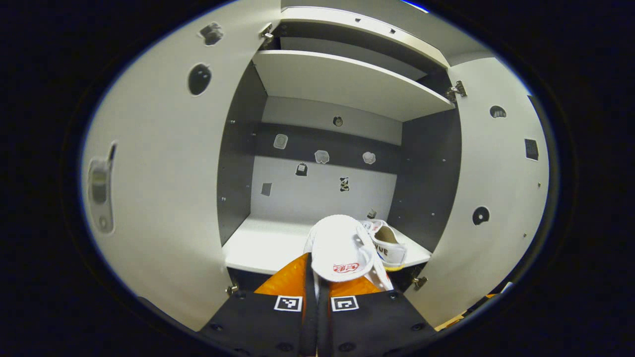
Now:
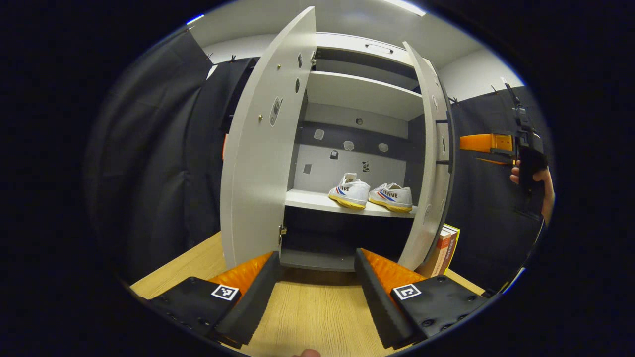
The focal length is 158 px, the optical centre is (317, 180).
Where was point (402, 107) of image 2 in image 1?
[398, 103]
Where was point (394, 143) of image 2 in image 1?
[384, 152]
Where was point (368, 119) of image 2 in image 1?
[350, 119]
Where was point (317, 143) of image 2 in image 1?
[279, 153]
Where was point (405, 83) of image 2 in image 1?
[407, 71]
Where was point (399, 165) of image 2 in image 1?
[387, 181]
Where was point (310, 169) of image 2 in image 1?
[270, 189]
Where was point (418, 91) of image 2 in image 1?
[423, 85]
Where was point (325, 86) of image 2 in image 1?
[292, 71]
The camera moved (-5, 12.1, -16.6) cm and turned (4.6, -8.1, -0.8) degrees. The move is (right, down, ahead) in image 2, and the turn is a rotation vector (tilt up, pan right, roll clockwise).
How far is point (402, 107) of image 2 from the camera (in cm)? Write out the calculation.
Match in image 1: (398, 103)
Lens distortion: too large to triangulate
Estimated depth ≈ 49.1 cm
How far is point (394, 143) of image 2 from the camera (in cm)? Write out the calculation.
Match in image 1: (384, 152)
Lens distortion: too large to triangulate
Estimated depth ≈ 62.3 cm
